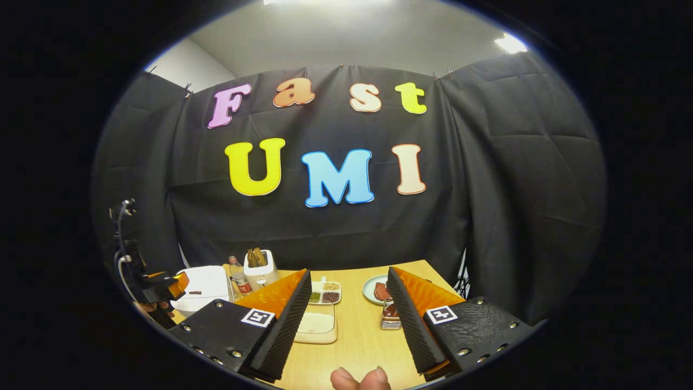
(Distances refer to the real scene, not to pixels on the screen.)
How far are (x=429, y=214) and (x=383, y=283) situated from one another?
537 mm

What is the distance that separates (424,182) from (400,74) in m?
0.89

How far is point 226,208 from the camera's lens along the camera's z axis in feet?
2.44

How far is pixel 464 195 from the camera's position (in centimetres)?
86.9

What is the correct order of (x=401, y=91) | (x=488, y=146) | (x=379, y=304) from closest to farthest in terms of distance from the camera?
(x=379, y=304) < (x=488, y=146) < (x=401, y=91)

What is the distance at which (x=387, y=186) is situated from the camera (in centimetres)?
90.9

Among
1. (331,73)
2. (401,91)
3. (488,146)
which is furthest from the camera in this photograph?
(401,91)

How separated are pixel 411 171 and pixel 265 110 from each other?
2.918ft

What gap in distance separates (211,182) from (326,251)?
757mm

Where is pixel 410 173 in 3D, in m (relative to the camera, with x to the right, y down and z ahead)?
(0.338, -0.161, 0.917)

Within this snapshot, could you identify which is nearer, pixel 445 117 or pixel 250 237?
pixel 250 237

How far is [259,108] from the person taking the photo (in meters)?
0.73

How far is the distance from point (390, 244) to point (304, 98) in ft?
3.38

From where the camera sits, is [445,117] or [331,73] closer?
[331,73]

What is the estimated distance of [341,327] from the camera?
1.270 ft

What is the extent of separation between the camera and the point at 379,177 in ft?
2.95

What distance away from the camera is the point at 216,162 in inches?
27.72

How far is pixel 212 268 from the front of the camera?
1.398 feet

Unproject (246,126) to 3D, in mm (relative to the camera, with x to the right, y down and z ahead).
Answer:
(-539, -428, 722)

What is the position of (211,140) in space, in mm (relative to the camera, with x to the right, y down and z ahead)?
(-752, -364, 680)

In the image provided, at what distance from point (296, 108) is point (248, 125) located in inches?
11.01

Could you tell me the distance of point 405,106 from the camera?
907 mm
